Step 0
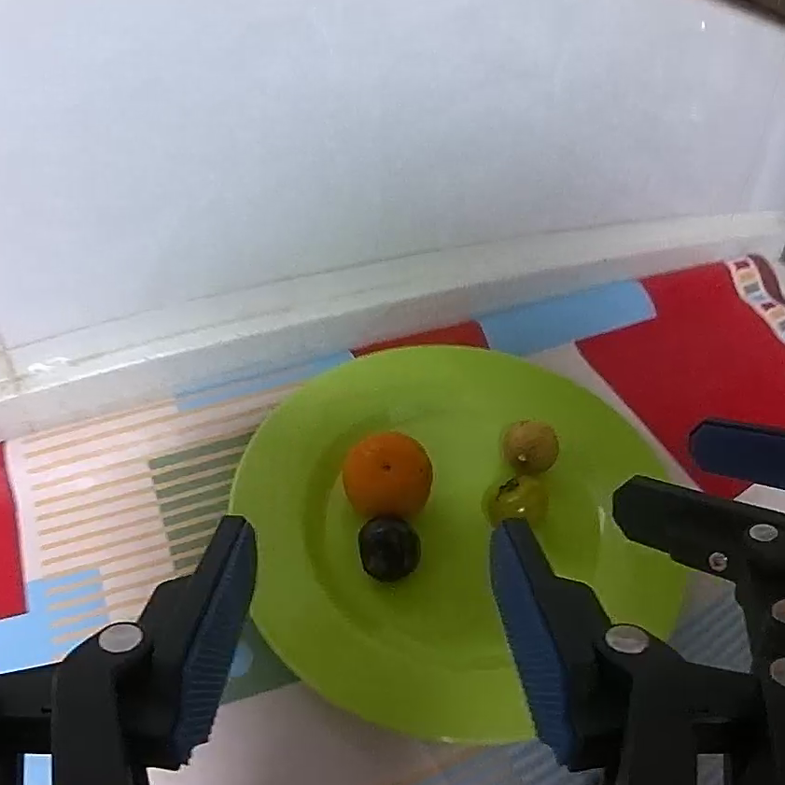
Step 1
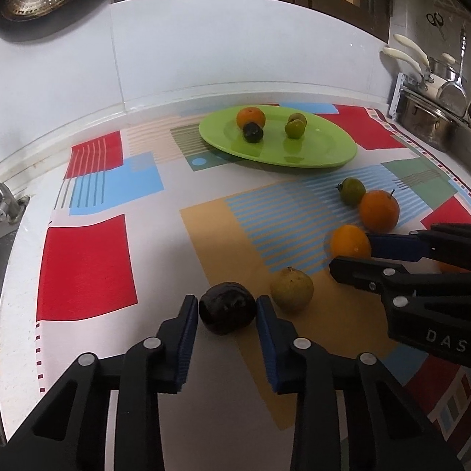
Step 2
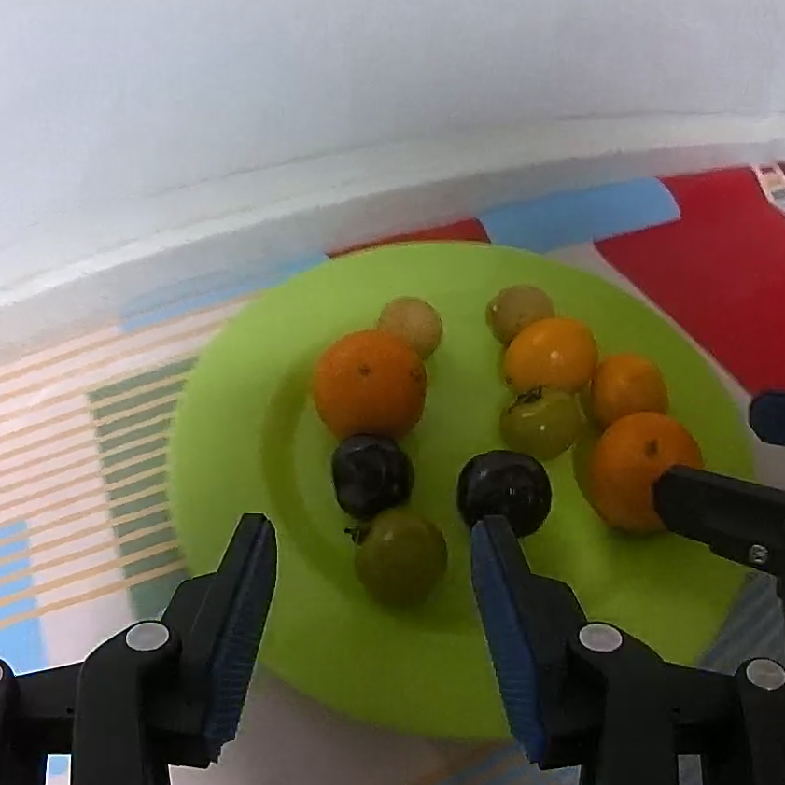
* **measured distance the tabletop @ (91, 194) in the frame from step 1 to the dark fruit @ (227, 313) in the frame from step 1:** 0.206 m
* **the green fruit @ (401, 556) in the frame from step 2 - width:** 0.027 m
